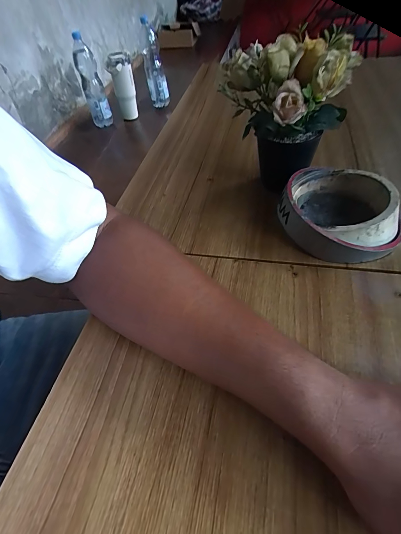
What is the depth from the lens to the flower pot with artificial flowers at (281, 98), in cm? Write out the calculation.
Opposite edges: (251, 43), (308, 166)
True size across the view: about 16.3 cm
Size in pixels = sqrt((308 - 251)^2 + (166 - 43)^2) = 136 px
Focal length: about 300 px
Depth = focal length * true size / size in pixels = 300 * 16.3 / 136 = 36.0 cm
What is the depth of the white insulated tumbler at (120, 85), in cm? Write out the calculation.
Opposite edges: (115, 51), (128, 120)
True size across the view: about 31.0 cm
Size in pixels = sqrt((128 - 115)^2 + (120 - 51)^2) = 70 px
Depth = focal length * true size / size in pixels = 300 * 31.0 / 70 = 132.9 cm
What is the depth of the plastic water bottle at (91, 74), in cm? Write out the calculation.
Opposite edges: (74, 31), (105, 126)
True size across the view: about 43.0 cm
Size in pixels = sqrt((105 - 74)^2 + (126 - 31)^2) = 100 px
Depth = focal length * true size / size in pixels = 300 * 43.0 / 100 = 129.0 cm
